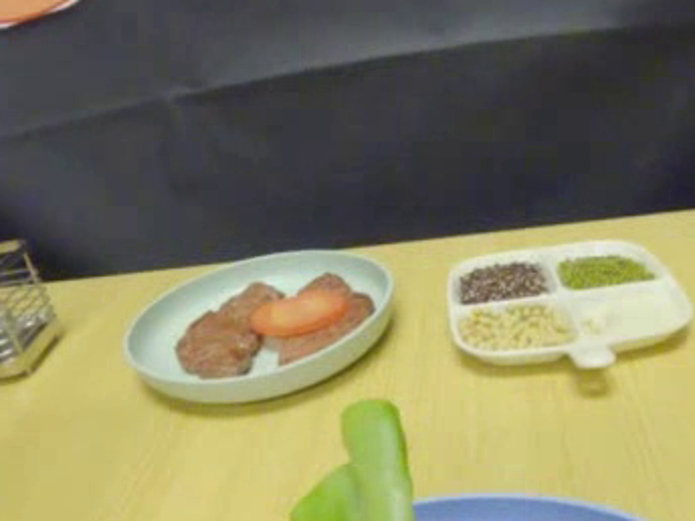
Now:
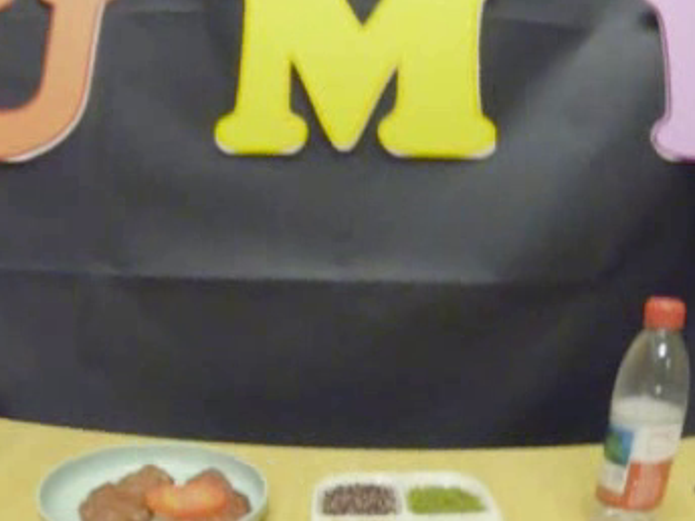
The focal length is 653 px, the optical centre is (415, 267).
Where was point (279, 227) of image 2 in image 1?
[360, 8]
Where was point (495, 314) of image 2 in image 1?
[624, 75]
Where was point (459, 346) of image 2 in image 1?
[590, 114]
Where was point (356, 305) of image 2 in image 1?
[467, 81]
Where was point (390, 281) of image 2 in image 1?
[500, 50]
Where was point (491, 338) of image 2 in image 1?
[624, 102]
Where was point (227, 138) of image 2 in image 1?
out of view
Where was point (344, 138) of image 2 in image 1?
out of view
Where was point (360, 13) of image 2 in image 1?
out of view
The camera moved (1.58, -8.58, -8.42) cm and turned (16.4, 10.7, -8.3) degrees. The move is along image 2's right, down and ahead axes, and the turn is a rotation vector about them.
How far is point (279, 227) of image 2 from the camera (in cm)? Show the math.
Match in image 1: (360, 8)
Lens distortion: too large to triangulate
Estimated depth ≈ 80.5 cm
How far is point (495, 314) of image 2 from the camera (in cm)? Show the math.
Match in image 1: (624, 75)
Lens distortion: too large to triangulate
Estimated depth ≈ 84.0 cm
